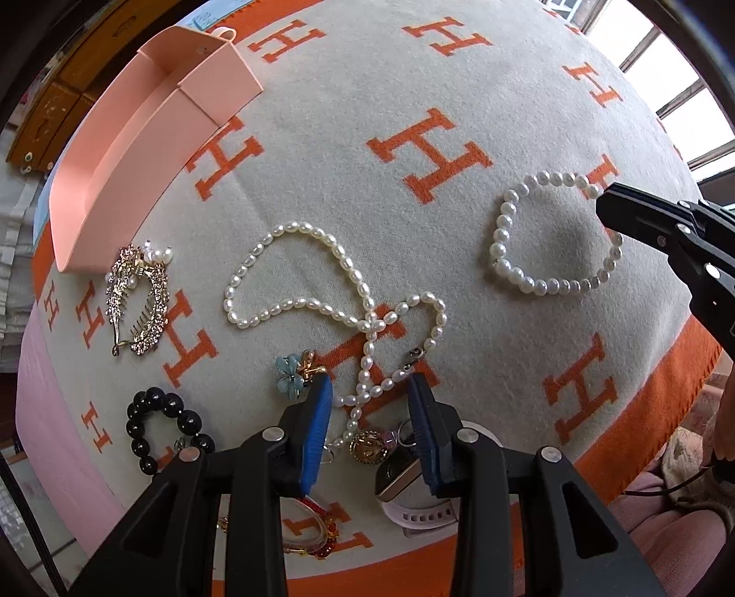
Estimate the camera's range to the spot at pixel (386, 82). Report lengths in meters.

0.114

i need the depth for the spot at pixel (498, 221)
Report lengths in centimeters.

11.1

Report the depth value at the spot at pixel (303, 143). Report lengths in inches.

4.7

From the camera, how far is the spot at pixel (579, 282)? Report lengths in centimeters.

10.8

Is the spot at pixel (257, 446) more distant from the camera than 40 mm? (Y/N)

Y

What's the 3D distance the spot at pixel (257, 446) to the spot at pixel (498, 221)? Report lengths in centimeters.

12.6

